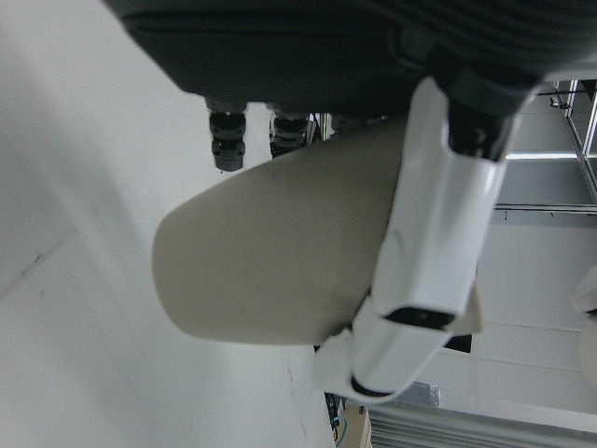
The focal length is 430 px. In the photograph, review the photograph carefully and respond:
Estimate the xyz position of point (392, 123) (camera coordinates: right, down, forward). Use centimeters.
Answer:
(2.5, -2.7, 11.6)

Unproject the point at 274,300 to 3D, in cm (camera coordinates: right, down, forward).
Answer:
(-0.7, 2.3, 12.5)

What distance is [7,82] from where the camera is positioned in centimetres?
27.8

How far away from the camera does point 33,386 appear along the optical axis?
1.001ft

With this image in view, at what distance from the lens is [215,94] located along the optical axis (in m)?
0.10

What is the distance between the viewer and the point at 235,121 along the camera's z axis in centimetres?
15.7

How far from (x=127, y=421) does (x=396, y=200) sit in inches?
16.06

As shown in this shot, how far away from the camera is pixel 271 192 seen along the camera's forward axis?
0.424ft

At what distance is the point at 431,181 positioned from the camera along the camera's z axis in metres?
0.08

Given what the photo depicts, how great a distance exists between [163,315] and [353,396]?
1.212 ft

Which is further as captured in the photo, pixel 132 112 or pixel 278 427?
pixel 278 427

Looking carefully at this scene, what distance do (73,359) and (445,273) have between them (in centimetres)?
34.2

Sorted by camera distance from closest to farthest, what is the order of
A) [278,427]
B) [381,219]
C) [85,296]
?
[381,219]
[85,296]
[278,427]

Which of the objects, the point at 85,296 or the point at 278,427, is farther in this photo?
the point at 278,427

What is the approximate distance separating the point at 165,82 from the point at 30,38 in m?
0.15

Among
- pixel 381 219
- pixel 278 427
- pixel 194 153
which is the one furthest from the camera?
pixel 278 427

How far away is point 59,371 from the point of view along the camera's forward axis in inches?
12.84

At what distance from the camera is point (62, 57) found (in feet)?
1.04

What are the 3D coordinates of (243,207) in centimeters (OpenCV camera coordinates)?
(-1.7, -0.4, 13.4)

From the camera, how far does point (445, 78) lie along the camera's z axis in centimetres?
7.2

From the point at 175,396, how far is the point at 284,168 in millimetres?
422

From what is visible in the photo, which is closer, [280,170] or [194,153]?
[280,170]

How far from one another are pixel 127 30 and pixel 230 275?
0.08 metres
